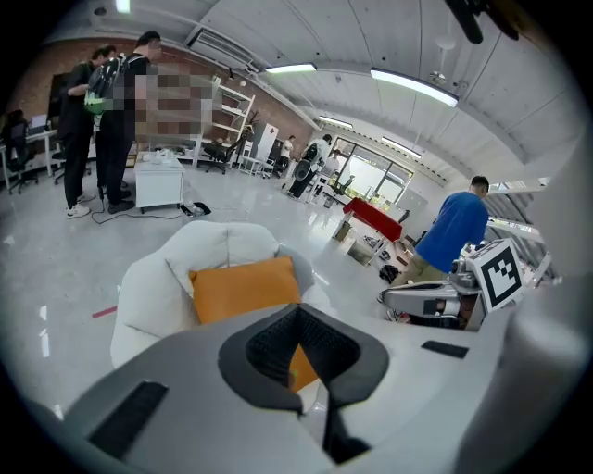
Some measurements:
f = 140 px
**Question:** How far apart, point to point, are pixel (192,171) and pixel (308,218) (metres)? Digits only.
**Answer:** 2.532

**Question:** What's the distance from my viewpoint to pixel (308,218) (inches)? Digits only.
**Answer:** 103.9

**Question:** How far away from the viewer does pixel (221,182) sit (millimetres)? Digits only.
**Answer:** 2378

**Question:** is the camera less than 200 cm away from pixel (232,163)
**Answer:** Nope

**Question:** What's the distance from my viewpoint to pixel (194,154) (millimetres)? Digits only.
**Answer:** 2469

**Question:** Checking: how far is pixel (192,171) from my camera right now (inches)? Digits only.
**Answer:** 89.3

